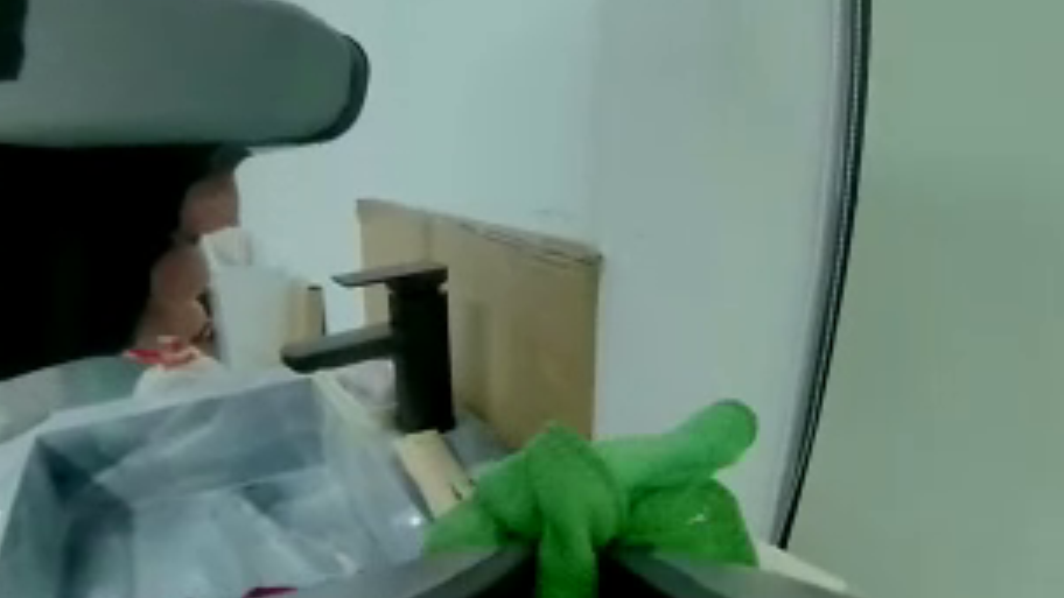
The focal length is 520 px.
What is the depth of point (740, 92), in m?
0.352
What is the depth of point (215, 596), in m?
0.404
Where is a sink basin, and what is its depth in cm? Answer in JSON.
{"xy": [131, 512], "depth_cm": 48.4}
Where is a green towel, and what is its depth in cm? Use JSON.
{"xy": [551, 498], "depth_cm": 10.1}
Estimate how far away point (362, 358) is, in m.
0.446
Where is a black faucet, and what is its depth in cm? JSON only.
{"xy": [418, 344], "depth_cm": 48.7}
